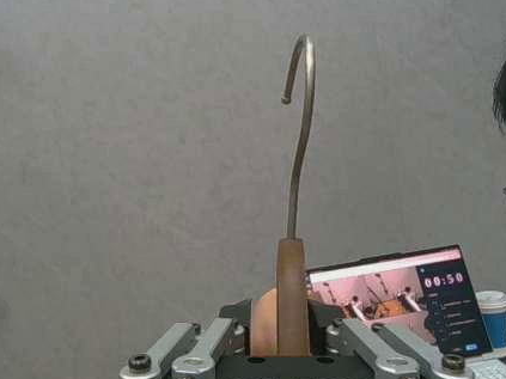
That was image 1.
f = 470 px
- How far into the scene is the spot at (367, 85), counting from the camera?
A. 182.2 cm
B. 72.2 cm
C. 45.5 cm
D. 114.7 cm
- D
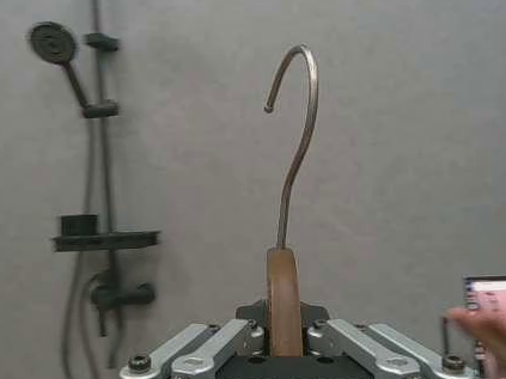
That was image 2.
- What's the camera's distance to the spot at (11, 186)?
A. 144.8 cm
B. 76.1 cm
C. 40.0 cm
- A
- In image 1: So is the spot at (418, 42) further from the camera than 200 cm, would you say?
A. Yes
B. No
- B
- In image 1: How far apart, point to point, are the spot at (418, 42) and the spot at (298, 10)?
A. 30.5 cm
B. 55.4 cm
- A
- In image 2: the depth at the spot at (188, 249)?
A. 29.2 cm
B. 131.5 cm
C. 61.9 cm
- B
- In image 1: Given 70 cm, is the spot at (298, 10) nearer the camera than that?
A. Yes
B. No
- B
